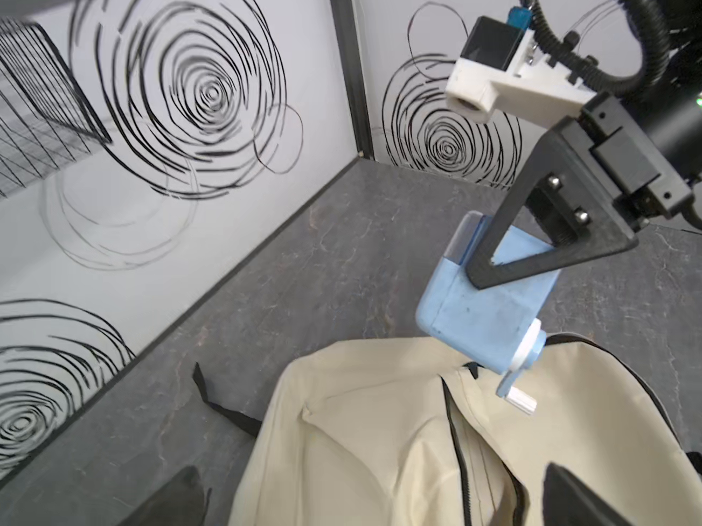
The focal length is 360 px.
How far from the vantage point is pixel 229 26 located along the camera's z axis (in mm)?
579

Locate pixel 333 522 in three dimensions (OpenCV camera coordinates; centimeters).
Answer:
(-1.4, 20.5, 30.1)

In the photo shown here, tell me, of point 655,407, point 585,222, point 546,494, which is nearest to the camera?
point 546,494

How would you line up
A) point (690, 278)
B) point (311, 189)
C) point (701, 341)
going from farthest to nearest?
point (311, 189)
point (690, 278)
point (701, 341)

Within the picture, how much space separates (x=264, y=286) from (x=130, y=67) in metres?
0.333

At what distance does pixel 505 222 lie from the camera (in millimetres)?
191

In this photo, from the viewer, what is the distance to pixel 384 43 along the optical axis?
0.720m

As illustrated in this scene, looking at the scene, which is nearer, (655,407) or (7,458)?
(655,407)

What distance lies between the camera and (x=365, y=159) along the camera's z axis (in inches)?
33.23

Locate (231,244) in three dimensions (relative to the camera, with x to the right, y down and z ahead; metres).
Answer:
(-0.217, -0.031, 0.685)

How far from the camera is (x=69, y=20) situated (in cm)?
44.1

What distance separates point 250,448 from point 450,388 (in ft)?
0.820

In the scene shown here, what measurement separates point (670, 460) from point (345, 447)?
0.855 ft

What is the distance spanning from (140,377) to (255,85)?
0.474 meters

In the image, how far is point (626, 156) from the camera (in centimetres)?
16.3

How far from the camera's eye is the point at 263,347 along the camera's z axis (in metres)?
0.532

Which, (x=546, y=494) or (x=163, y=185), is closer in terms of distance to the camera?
(x=546, y=494)

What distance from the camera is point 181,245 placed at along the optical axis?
0.616 m

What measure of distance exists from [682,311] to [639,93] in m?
0.400

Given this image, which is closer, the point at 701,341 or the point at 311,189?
the point at 701,341

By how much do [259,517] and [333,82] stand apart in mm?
721

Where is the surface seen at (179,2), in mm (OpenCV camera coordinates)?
(-231, -332, 519)

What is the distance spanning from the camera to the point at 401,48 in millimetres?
701
